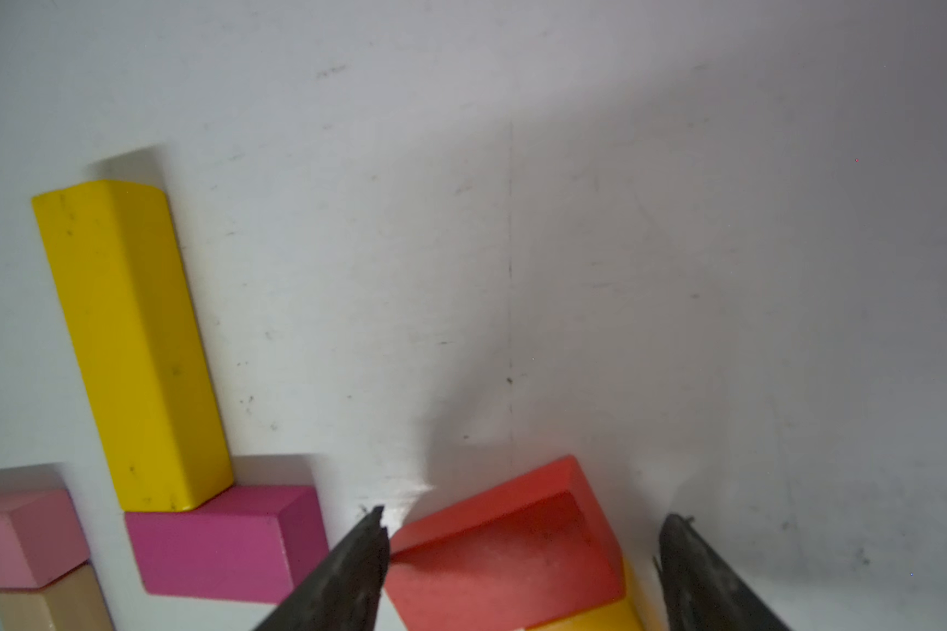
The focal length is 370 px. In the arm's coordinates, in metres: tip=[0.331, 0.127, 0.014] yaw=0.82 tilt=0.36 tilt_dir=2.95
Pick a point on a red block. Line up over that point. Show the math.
Red block: pixel (498, 561)
Where the gripper would land: (530, 539)
Gap right in the image ~ -0.007 m
Gap up in the image ~ -0.003 m
Image right, in the arm's axes = (cos(yaw), sin(yaw)) = (cos(0.82), sin(0.82)) = (0.682, 0.731)
Image up, in the arm's axes = (-sin(yaw), cos(yaw)) = (-0.731, 0.682)
Move = gap right * image right + gap up * image up = -0.007 * (0.682, 0.731) + (-0.003) * (-0.731, 0.682) = (-0.003, -0.007) m
New position = tip + move = (0.331, 0.127) + (-0.003, -0.007) = (0.328, 0.120) m
Length of the move = sqrt((-0.003)**2 + (-0.007)**2) = 0.008 m
Lined up before the move (within 0.02 m)? 0.008 < 0.02, so yes
